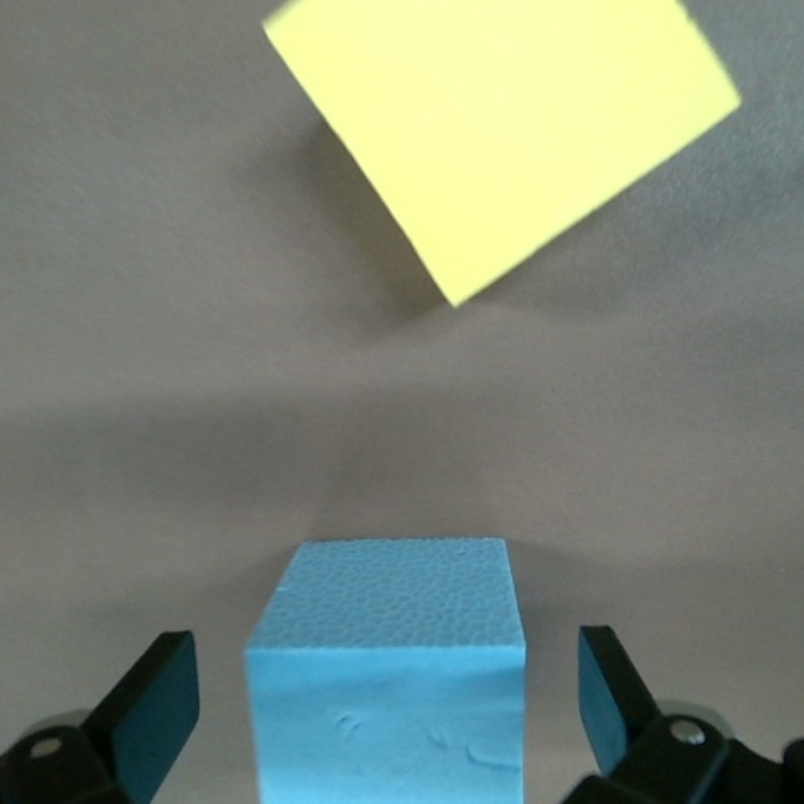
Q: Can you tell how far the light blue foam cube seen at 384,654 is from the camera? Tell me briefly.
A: 0.134 m or so.
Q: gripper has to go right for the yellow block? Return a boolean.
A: true
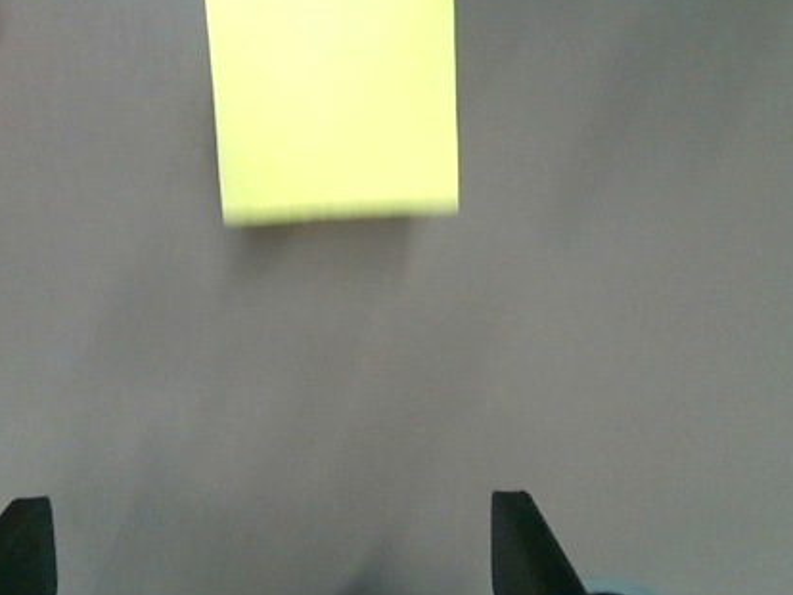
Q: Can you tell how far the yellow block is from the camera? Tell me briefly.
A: 0.179 m or so.
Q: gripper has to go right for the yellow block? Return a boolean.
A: true
